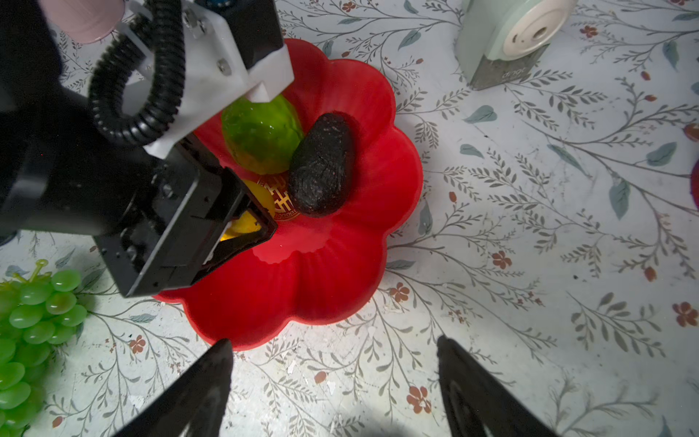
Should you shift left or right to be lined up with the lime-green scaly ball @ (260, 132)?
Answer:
left
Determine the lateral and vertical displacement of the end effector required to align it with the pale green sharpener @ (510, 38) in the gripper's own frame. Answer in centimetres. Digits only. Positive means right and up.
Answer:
(14.0, 11.6)
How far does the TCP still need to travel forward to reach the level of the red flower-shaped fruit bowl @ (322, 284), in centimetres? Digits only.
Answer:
9.4
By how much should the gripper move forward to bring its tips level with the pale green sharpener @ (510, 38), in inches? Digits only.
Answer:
6.5
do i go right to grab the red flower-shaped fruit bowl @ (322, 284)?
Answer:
no
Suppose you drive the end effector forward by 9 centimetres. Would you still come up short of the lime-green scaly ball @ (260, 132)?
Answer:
yes
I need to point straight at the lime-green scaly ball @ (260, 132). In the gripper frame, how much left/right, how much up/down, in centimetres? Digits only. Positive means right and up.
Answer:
(-5.9, 5.3)
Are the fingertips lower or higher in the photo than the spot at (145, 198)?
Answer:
lower
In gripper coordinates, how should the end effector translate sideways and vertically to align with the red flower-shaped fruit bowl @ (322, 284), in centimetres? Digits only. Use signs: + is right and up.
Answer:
(-1.0, -5.2)
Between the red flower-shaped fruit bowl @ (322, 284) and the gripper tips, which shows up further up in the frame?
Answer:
the red flower-shaped fruit bowl @ (322, 284)
